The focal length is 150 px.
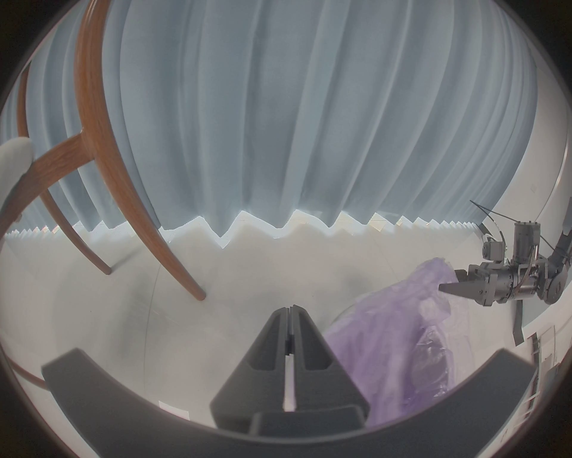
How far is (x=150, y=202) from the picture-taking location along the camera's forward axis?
0.316 meters

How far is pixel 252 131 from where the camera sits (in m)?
0.341

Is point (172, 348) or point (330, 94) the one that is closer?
point (172, 348)

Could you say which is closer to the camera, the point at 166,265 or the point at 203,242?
the point at 166,265

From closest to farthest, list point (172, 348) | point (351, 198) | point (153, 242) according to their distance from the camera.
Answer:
point (153, 242) → point (172, 348) → point (351, 198)

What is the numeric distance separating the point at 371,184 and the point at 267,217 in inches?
15.18

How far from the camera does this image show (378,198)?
52.3cm

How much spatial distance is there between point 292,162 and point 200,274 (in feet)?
1.262

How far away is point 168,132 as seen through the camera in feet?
0.843

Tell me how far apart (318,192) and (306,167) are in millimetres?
96

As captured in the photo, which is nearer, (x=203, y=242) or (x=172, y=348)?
(x=172, y=348)

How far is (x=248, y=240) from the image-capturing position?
0.501 meters

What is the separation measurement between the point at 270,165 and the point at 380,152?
1.158 feet

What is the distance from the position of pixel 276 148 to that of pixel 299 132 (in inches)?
2.93

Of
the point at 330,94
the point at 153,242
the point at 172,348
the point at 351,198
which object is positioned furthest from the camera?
the point at 351,198

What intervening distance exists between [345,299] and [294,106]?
1.689 feet

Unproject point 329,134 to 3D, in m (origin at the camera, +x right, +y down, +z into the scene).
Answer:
(0.120, -0.258, 0.374)

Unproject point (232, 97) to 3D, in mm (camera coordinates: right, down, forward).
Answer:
(-109, -272, 247)

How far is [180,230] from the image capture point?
1.529 feet

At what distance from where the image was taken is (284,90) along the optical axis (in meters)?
0.257

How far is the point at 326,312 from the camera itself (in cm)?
38.1

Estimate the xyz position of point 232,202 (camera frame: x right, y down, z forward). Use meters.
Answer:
(-0.161, -0.080, 0.451)

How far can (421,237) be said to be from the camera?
2.267 feet
